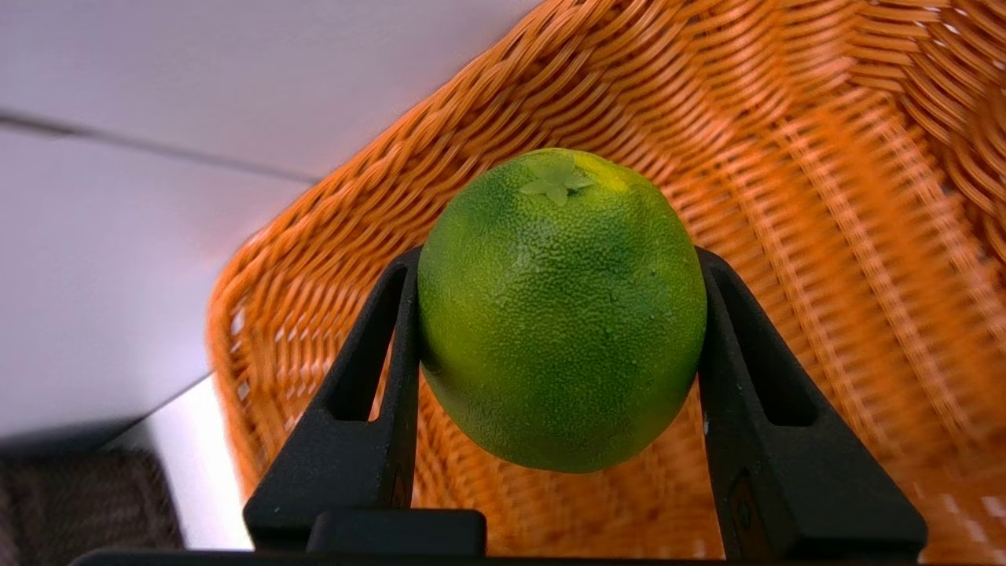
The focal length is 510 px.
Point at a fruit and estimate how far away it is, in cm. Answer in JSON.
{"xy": [563, 288], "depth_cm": 8.9}
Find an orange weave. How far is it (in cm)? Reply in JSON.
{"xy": [805, 112], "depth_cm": 17.3}
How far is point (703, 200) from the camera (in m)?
0.188
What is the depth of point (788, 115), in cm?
17.5
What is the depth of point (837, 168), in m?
0.170
